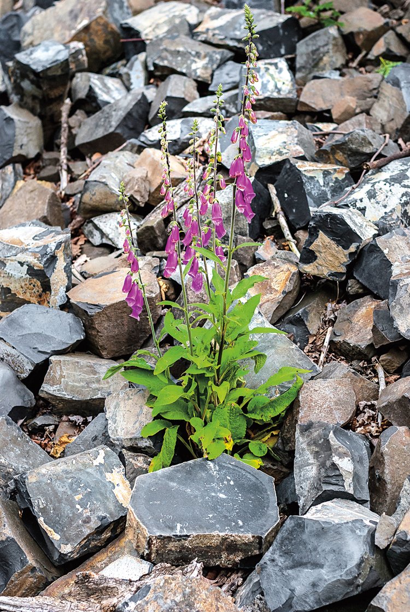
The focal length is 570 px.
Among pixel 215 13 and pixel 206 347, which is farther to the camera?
pixel 215 13

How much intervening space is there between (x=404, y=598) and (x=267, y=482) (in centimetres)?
122

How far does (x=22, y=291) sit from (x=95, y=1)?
24.4 ft

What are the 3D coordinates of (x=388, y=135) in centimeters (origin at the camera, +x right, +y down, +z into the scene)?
(222, -206, 682)

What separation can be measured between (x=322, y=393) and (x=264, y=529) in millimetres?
1097

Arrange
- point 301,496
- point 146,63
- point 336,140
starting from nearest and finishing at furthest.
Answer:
1. point 301,496
2. point 336,140
3. point 146,63

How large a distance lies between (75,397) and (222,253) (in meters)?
1.98

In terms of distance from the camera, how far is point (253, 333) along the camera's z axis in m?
4.16

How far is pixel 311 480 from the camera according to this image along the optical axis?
11.8ft

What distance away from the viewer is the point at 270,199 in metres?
6.32

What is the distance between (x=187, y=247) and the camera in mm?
3943

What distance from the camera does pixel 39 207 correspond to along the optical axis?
7.37 m

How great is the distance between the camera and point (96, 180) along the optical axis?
7.28 m

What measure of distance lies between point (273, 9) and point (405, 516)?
32.3 ft

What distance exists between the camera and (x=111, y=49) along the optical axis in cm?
1070

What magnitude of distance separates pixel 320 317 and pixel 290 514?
197cm

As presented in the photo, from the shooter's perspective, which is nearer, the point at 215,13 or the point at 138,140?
the point at 138,140

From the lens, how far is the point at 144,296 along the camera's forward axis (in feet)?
13.8

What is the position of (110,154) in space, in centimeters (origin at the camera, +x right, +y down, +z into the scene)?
(-134, -215, 802)

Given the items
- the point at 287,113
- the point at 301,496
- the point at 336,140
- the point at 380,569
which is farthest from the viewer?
the point at 287,113

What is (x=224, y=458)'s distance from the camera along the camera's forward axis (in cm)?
386

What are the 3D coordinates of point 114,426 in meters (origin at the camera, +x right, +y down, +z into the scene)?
(-0.71, 0.94, 4.43)

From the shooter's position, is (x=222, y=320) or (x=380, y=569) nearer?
(x=380, y=569)
